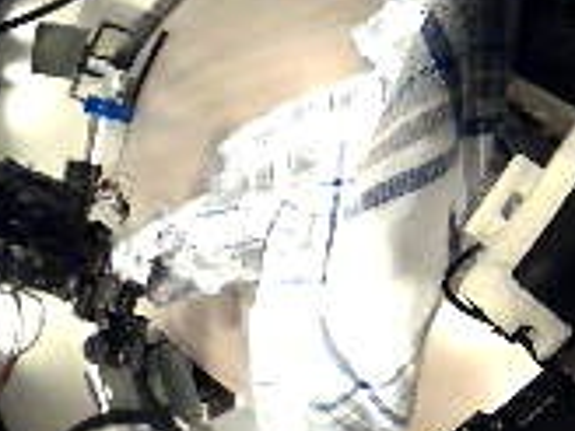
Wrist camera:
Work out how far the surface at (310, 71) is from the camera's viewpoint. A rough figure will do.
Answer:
0.37 m
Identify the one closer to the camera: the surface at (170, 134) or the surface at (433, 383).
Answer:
the surface at (433, 383)
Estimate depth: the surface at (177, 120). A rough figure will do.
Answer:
0.67 m
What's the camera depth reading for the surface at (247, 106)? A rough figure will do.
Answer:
0.46 m
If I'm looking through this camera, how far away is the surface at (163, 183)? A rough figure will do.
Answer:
0.67 m
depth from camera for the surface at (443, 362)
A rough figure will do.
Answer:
0.19 m
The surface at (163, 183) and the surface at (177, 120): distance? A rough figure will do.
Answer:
0.16 m
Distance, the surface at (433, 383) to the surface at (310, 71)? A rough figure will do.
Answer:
0.43 m
